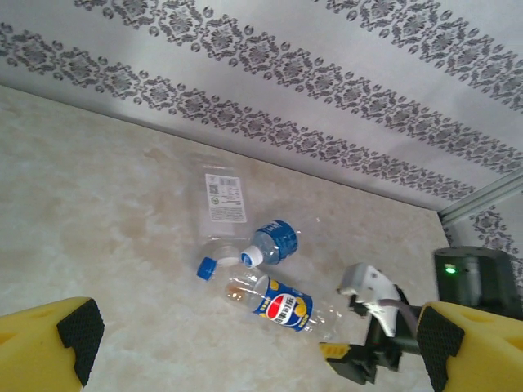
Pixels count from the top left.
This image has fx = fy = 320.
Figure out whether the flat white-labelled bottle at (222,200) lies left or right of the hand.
Left

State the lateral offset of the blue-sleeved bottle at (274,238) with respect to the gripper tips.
Right by 2.4 cm

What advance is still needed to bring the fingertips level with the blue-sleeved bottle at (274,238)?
~35.2 cm

